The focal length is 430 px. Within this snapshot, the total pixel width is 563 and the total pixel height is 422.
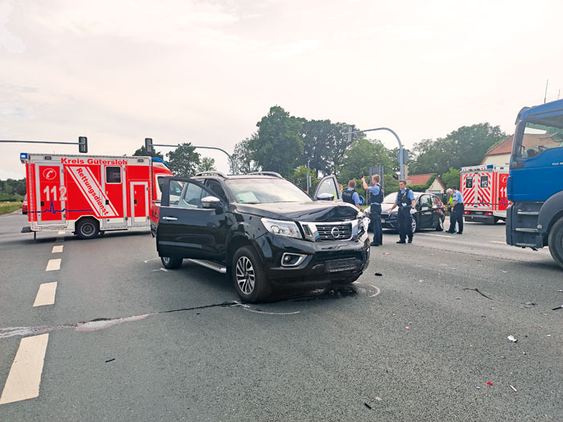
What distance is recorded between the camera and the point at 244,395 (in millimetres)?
3023

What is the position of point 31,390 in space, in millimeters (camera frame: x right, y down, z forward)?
(-1845, 1330, 3160)

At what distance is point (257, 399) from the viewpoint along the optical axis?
9.69 ft

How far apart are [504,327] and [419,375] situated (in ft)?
5.57

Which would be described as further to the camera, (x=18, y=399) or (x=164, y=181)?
(x=164, y=181)

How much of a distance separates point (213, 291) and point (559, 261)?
616 cm

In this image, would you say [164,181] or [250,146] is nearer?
[164,181]

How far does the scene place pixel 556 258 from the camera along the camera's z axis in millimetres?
7751

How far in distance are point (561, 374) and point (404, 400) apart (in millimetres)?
1364

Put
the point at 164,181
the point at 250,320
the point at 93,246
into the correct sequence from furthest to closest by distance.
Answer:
1. the point at 93,246
2. the point at 164,181
3. the point at 250,320

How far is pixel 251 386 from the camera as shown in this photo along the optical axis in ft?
10.4

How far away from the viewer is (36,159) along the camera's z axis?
44.7ft

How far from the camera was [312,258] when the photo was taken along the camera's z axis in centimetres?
509

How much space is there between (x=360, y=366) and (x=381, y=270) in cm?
449

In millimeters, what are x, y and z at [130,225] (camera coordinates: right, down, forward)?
(-5364, 503, 15236)

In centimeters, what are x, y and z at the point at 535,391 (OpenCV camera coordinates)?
(178, 127, 301)

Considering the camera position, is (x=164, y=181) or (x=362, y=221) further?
(x=164, y=181)

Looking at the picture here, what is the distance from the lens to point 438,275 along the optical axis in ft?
24.0

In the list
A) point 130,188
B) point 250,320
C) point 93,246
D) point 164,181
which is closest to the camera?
point 250,320

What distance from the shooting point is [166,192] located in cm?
748

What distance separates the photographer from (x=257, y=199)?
6265 mm

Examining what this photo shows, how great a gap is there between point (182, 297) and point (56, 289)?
2204mm

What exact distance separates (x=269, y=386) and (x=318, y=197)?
435cm
